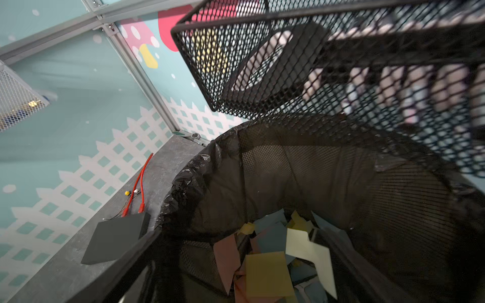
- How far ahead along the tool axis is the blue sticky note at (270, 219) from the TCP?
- roughly 208 mm
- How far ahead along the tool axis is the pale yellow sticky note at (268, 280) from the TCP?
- roughly 106 mm
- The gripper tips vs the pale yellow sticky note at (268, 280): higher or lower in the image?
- higher
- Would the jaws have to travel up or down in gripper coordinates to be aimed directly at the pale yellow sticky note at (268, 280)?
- down
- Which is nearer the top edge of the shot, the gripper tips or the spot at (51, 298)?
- the gripper tips
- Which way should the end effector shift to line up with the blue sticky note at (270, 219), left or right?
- right
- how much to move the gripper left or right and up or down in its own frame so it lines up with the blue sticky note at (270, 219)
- 68 mm right, then 214 mm down
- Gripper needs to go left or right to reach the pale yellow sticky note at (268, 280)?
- right
